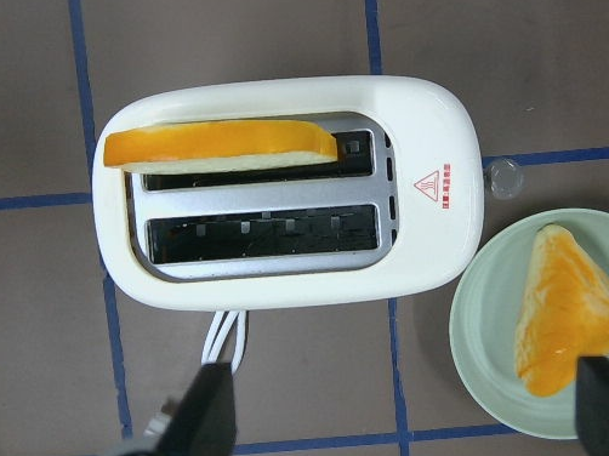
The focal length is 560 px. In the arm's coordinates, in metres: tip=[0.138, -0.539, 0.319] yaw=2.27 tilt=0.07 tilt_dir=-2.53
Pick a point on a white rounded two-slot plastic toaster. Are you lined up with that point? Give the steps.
White rounded two-slot plastic toaster: at (382, 222)
Going straight down, the gripper lands at: (379, 259)
Error right in the picture ≈ 0.003 m
Error up in the picture ≈ 0.020 m
Picture right, in the arm's axes = (cos(yaw), sin(yaw)) = (cos(2.27), sin(2.27)) = (-0.644, 0.765)
Picture up, in the arm's axes = (-sin(yaw), cos(yaw)) = (-0.765, -0.644)
Move = error right × picture right + error up × picture up = 0.003 × (-0.644, 0.765) + 0.020 × (-0.765, -0.644) = (-0.017, -0.011) m
New position = tip + move = (0.138, -0.539) + (-0.017, -0.011) = (0.121, -0.550) m
Distance to move = √((-0.017)² + (-0.011)²) = 0.02025 m
Lined up (within 0.02 m)? 0.02025 ≥ 0.02, so no
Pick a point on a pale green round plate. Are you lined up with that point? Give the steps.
Pale green round plate: at (487, 300)
Going straight down, the gripper lands at: (379, 259)
Error right in the picture ≈ 0.097 m
Error up in the picture ≈ -0.071 m
Picture right, in the arm's axes = (cos(yaw), sin(yaw)) = (cos(2.27), sin(2.27)) = (-0.644, 0.765)
Picture up, in the arm's axes = (-sin(yaw), cos(yaw)) = (-0.765, -0.644)
Move = error right × picture right + error up × picture up = 0.097 × (-0.644, 0.765) + (-0.071) × (-0.765, -0.644) = (-0.008, 0.120) m
New position = tip + move = (0.138, -0.539) + (-0.008, 0.120) = (0.130, -0.419) m
Distance to move = √((-0.008)² + 0.120²) = 0.120 m
Lined up (within 0.02 m)? 0.120 ≥ 0.02, so no
